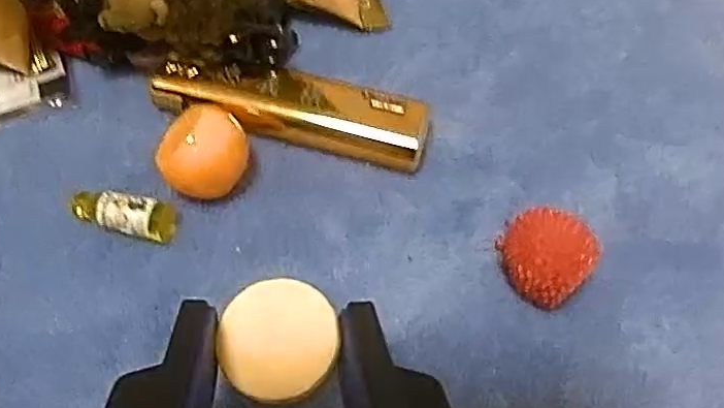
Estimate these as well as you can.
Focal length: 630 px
To carry the small yellow bottle near column 126, row 215 over to the red spiky ball near column 549, row 256, should the arm head toward the left side of the frame?
A. yes
B. no
B. no
Of the two ends of the x-interval covering the red spiky ball near column 549, row 256 and the pale peach ball near column 278, row 339, which, left or right, is set by the red spiky ball near column 549, row 256?
A. left
B. right
B. right
If you ran np.flipud on the photo, which side would the orange ball near column 201, row 153 appear on, right or left?
A. left
B. right
A. left
To drag a selection box from the center of the pale peach ball near column 278, row 339 to the center of the small yellow bottle near column 126, row 215 in top-origin pixel coordinates, would the y displacement be negative or positive?
A. positive
B. negative
B. negative
